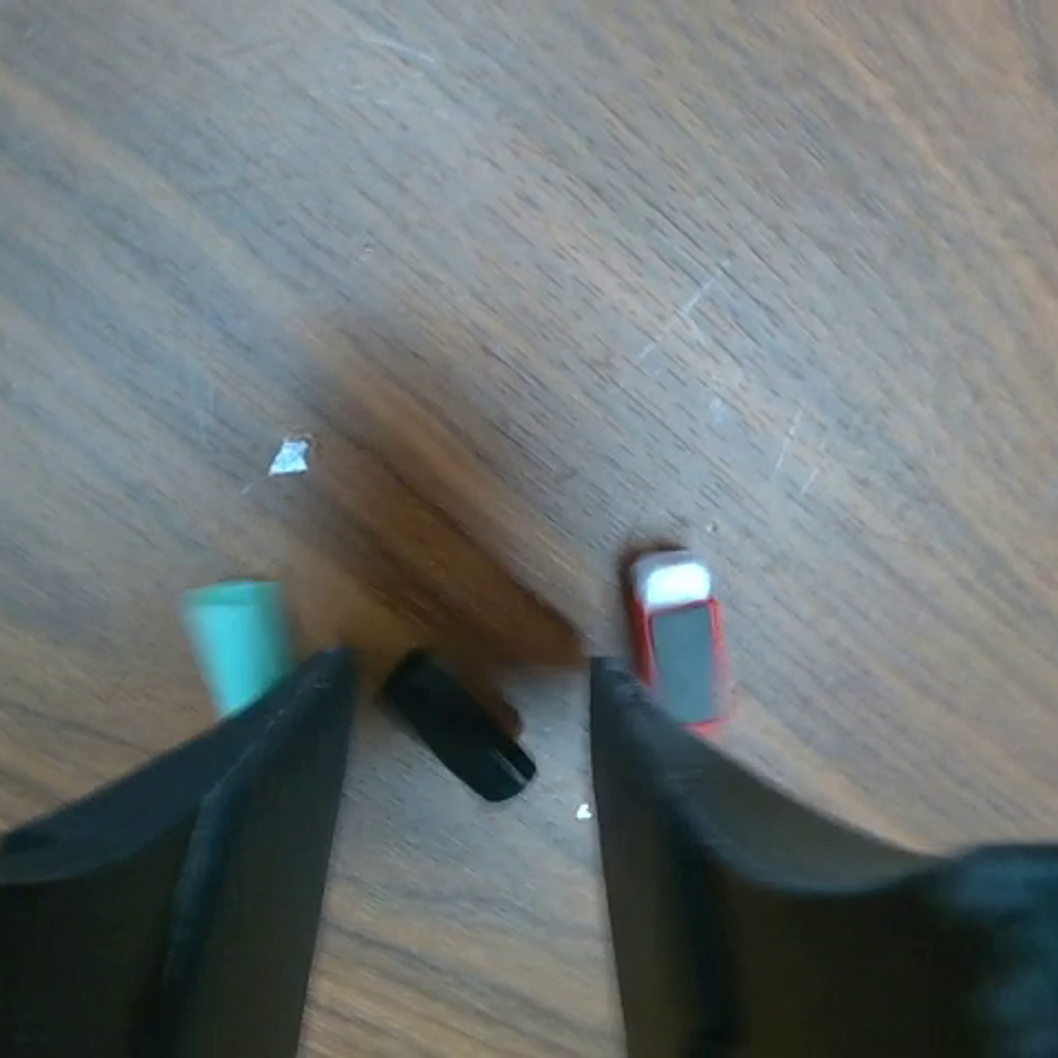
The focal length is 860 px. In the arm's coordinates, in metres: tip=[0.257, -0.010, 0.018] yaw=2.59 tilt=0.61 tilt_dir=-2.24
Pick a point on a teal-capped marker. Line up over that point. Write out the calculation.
Teal-capped marker: at (232, 618)
Going straight down, the gripper lands at: (465, 659)
Gap right in the picture ≈ -0.040 m
Gap up in the picture ≈ 0.010 m
Picture right, in the arm's axes = (cos(yaw), sin(yaw)) = (cos(2.59), sin(2.59)) = (-0.852, 0.524)
Picture up, in the arm's axes = (-sin(yaw), cos(yaw)) = (-0.524, -0.852)
Move = gap right × picture right + gap up × picture up = -0.040 × (-0.852, 0.524) + 0.010 × (-0.524, -0.852) = (0.029, -0.029) m
New position = tip + move = (0.257, -0.010) + (0.029, -0.029) = (0.286, -0.039) m
Distance to move = √(0.029² + (-0.029)²) = 0.041 m
Lined up already (within 0.02 m)? 0.041 ≥ 0.02, so no
